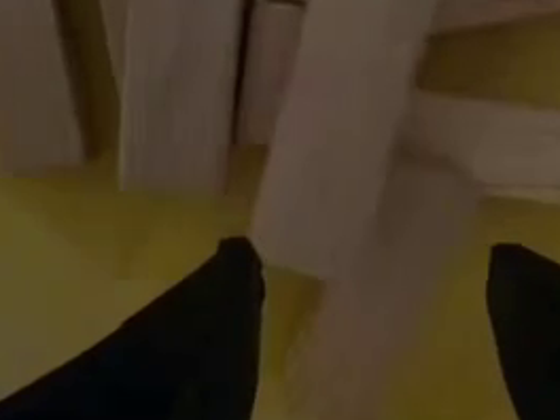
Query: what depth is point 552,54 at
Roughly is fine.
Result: 181 millimetres
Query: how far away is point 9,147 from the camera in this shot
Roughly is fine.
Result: 170 millimetres
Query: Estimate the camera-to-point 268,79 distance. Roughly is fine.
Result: 157 millimetres
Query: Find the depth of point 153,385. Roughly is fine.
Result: 64 millimetres
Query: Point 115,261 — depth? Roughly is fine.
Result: 193 millimetres
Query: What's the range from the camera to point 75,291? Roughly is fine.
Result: 195 millimetres
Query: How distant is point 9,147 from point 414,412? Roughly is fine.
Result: 131 millimetres
